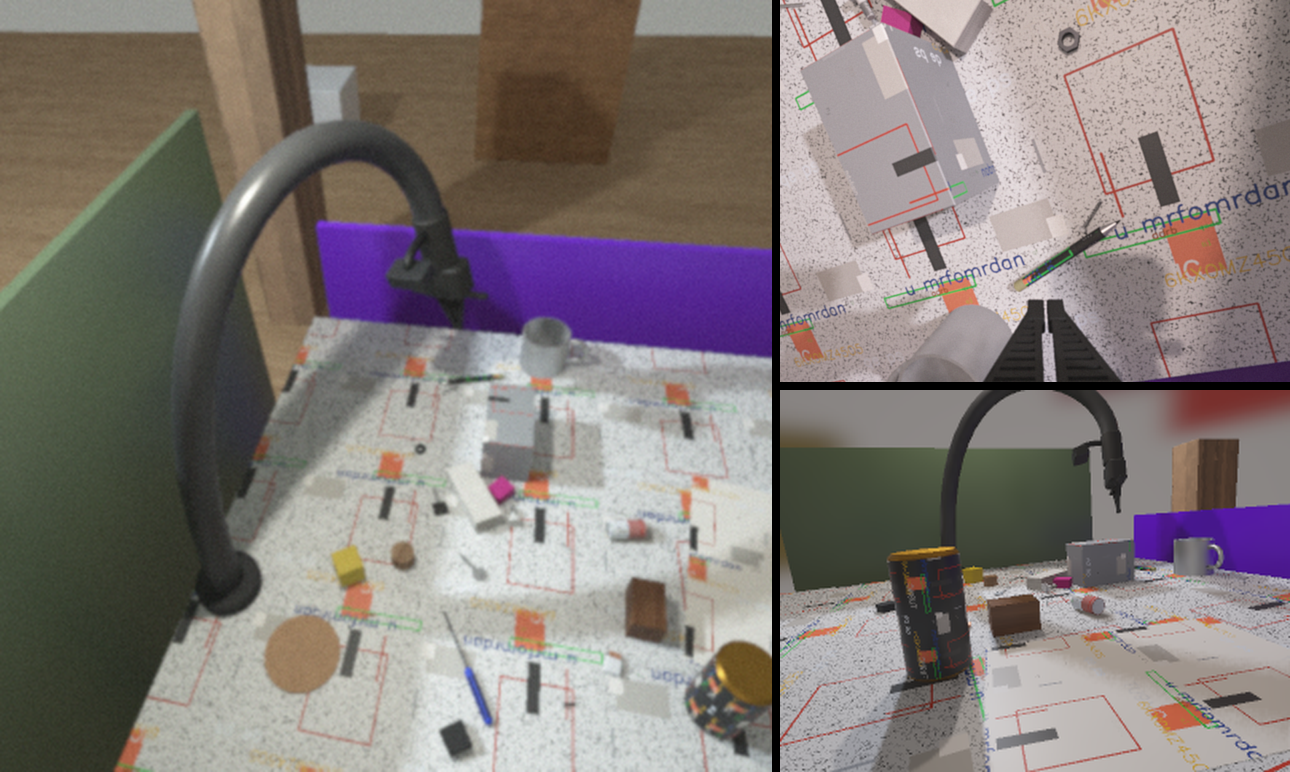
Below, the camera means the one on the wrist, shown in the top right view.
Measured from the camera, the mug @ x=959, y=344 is 0.281 m away.
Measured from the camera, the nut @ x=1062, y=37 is 0.261 m away.
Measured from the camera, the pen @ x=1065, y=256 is 0.294 m away.
